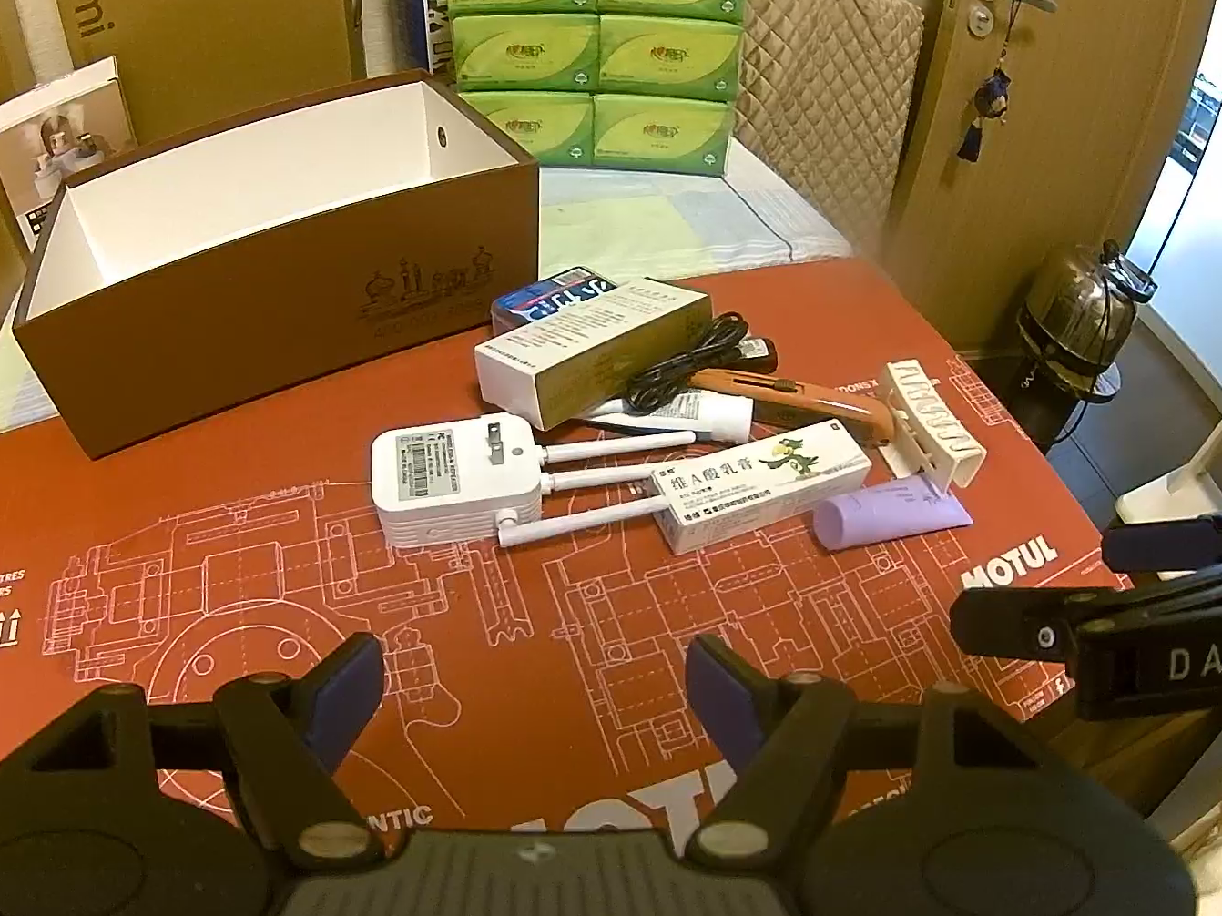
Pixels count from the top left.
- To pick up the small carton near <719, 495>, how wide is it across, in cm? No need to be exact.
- 4 centimeters
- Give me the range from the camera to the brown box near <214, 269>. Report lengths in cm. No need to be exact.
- 34 centimeters
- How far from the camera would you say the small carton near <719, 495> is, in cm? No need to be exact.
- 34 centimeters
